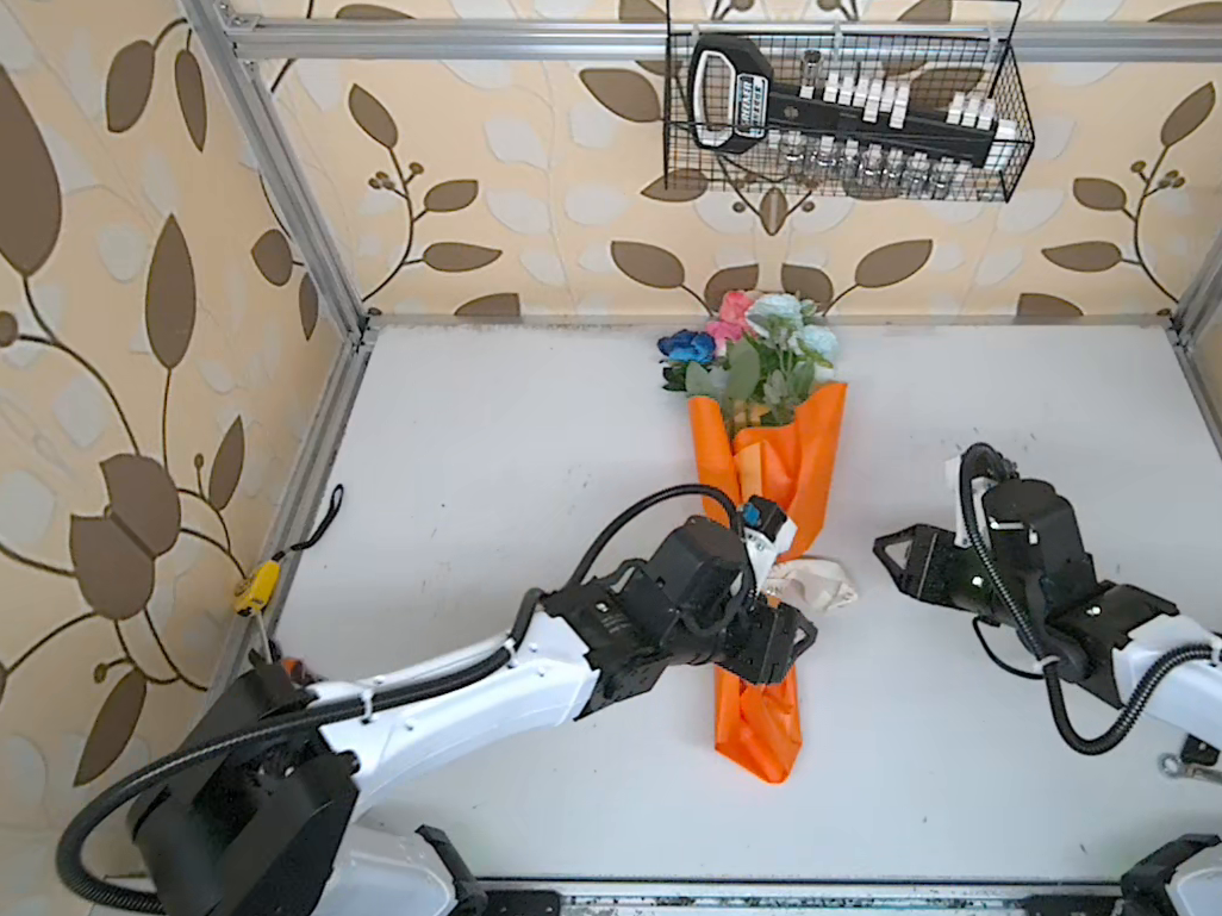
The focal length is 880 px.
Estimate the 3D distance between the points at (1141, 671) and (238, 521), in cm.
91.4
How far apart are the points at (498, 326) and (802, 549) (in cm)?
55.6
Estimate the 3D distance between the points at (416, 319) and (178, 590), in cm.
48.9
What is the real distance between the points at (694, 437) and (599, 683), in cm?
48.2
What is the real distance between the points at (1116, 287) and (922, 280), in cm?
27.4
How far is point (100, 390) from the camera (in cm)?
78.4
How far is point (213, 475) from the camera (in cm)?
95.1
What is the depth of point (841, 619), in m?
0.938
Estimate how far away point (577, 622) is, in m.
0.601
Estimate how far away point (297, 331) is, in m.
1.164
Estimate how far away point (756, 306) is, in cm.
115.3
